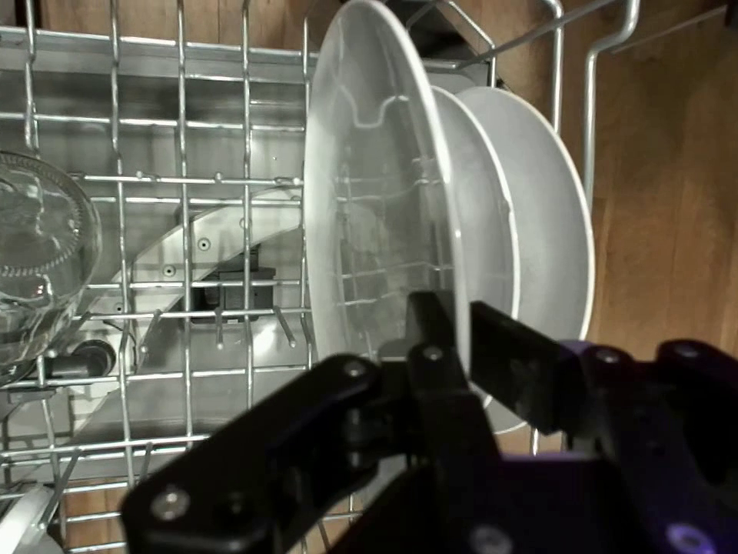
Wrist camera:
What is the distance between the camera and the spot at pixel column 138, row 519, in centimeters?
7.9 centimeters
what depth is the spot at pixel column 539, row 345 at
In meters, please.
0.134 meters
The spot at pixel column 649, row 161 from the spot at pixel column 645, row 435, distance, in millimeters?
1190 millimeters
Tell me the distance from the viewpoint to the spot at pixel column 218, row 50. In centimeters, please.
69.9 centimeters
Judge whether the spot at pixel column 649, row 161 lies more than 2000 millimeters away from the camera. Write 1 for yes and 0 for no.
0
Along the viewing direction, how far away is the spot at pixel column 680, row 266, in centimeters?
119.4 centimeters
